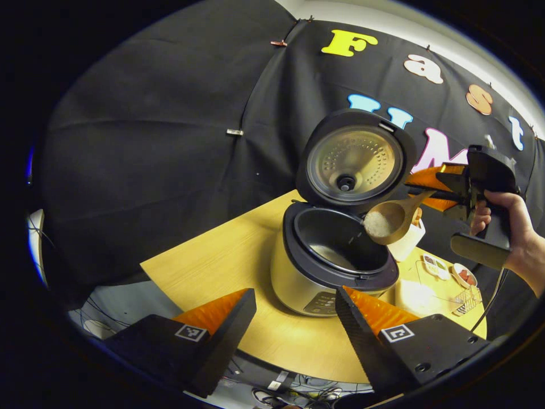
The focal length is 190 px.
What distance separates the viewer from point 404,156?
0.904 ft

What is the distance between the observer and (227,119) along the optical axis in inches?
30.51

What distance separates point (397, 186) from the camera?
330 mm

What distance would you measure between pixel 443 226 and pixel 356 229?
28.12 inches

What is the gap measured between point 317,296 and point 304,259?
64mm

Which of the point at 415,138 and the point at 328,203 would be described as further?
the point at 415,138

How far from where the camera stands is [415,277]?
1.423 ft

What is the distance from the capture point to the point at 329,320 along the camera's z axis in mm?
277

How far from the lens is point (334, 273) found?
0.221m

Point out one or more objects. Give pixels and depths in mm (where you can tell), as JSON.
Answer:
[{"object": "dimpled metal inner plate", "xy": [354, 163], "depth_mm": 331}, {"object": "dark inner pot", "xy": [339, 247], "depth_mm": 407}, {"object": "light-brown wooden spoon", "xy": [390, 219]}, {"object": "dark round collar", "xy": [312, 278], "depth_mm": 210}]

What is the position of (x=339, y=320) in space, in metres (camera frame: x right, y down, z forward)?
(0.125, 0.267, 0.277)

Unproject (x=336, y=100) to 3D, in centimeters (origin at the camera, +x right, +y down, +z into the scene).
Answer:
(29.7, -59.2, 72.0)

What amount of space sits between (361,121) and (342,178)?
0.145m

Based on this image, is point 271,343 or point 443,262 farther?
point 443,262

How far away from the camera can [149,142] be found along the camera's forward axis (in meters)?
0.510

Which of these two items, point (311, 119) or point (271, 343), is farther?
point (311, 119)

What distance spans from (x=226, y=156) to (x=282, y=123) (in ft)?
1.137

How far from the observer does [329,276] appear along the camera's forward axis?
21.5cm
